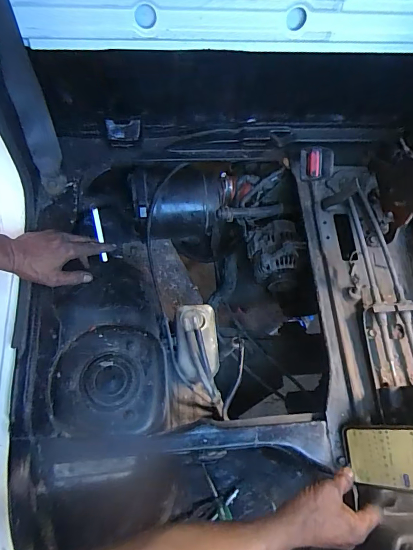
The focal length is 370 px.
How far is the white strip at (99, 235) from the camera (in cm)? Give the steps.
Opposite edges: (94, 208), (104, 262)
True span ≈ 9.3 cm
Span in the image = √((104 - 94)² + (262 - 208)²) = 55 px
Distance from the camera = focal length · true span / span in the image = 370 · 9.3 / 55 = 62.6 cm
